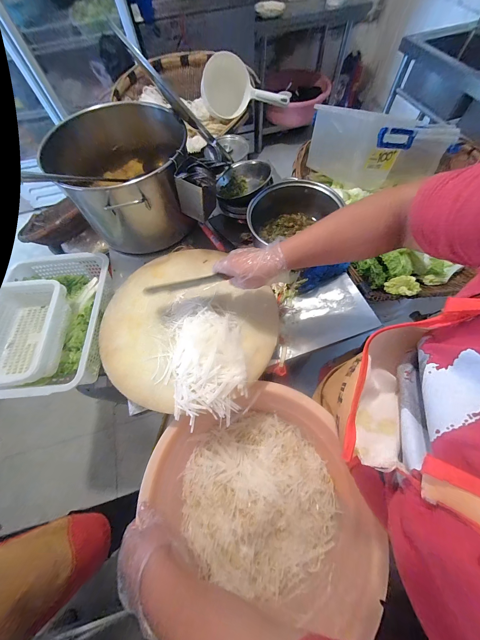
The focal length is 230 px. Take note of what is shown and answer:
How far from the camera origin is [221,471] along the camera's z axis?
1.732 feet

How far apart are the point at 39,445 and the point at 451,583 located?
1734 millimetres

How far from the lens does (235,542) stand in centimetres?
46.0

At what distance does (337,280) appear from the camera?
1.911 feet

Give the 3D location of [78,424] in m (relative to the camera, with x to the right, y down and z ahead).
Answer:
(-0.981, 0.633, 1.401)

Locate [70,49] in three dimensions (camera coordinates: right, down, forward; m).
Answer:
(-0.867, -1.387, 1.181)

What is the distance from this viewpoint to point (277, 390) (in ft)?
1.670

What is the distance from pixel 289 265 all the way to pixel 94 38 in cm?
175.4

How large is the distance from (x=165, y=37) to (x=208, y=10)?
266 millimetres

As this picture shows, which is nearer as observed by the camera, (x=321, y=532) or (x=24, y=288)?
(x=321, y=532)

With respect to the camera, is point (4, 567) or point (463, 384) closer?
point (463, 384)

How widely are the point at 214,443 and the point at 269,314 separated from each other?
0.336 meters

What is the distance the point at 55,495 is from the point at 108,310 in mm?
1315

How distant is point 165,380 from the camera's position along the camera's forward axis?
1.554ft

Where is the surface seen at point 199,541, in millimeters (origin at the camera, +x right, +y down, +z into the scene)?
(-83, 450, 469)

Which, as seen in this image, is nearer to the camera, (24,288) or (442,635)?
(442,635)

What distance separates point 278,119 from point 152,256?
1936mm

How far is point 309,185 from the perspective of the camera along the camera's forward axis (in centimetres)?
60.0

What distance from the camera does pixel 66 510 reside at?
1.192m

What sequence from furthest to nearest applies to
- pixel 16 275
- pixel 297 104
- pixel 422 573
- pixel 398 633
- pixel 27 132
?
1. pixel 297 104
2. pixel 27 132
3. pixel 16 275
4. pixel 398 633
5. pixel 422 573

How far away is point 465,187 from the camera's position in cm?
23.5

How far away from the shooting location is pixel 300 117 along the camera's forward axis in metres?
1.822

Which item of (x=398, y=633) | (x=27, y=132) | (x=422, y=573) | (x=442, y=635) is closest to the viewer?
(x=442, y=635)
